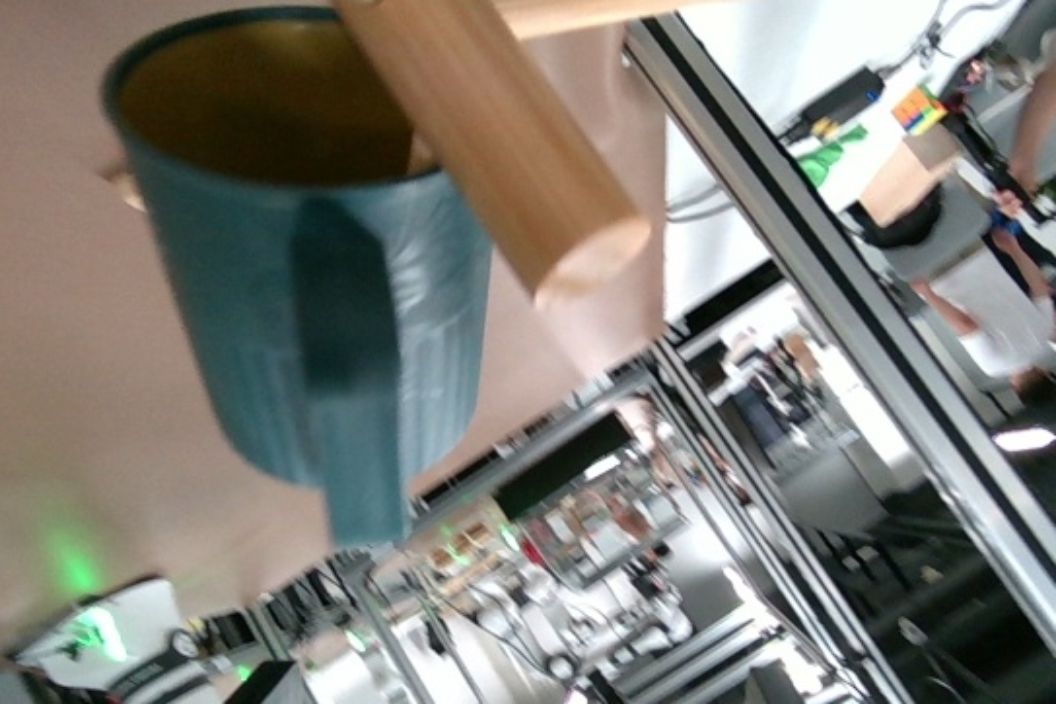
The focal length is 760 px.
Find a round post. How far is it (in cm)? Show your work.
Pixel: (500, 133)
Edge pixels: (439, 159), (547, 81)
Size in pixels = √((547 − 439)² + (159 − 81)²) = 133 px
Actual size ≈ 2.2 cm
Depth = focal length × actual size ÷ size in pixels = 760 × 2.2 ÷ 133 = 12.6 cm
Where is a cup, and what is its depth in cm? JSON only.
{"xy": [317, 259], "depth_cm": 13.5}
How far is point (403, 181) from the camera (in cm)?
13.5
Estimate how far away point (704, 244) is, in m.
1.31
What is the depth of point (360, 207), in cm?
13.4
